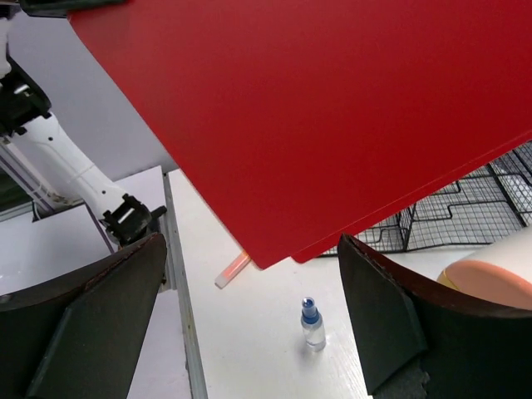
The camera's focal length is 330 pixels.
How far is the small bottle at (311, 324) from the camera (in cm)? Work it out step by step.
Actual size ≈ 3.0 cm
Edge pixels: (301, 326), (323, 322)
Size in the image = √((323 − 301)² + (326 − 322)²) = 22 px
Depth = focal length × actual size / size in the image = 330 × 3.0 / 22 = 45.0 cm
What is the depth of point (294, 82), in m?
0.176
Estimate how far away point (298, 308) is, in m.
0.564
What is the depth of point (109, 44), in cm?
21.8
